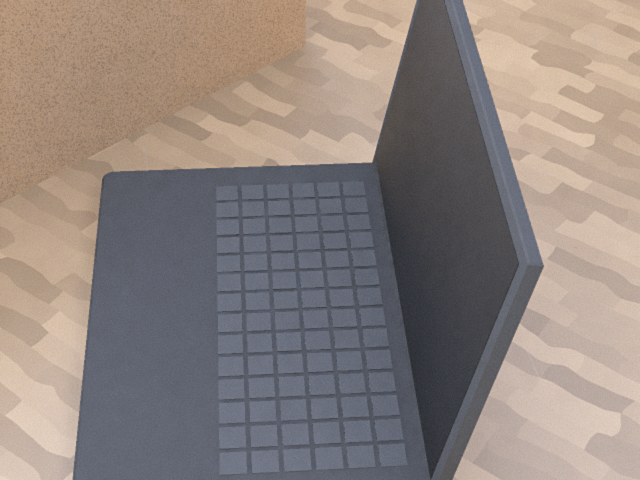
Input: In this picture, how far from the camera is the spot at pixel 65,169?
Output: around 91.8cm
Input: Guess how far the laptop at pixel 314,296 is from the lens.
Output: around 80.2cm
Input: Relative to the camera, is the spot at pixel 487,439 farther off than the spot at pixel 523,116? Yes or no?
Output: no
Input: Say how far the spot at pixel 523,116 is from the laptop at pixel 314,296.
Output: around 28.3cm
Input: Can you see whether the spot at pixel 369,230 or the spot at pixel 522,276 is farther from the camera?
Output: the spot at pixel 369,230
Input: What's the depth to the spot at pixel 287,336?
Output: around 77.4cm
Input: If you measured straight from the spot at pixel 287,336 to the spot at pixel 51,80 with a ruler, what would you get?
Output: around 26.6cm
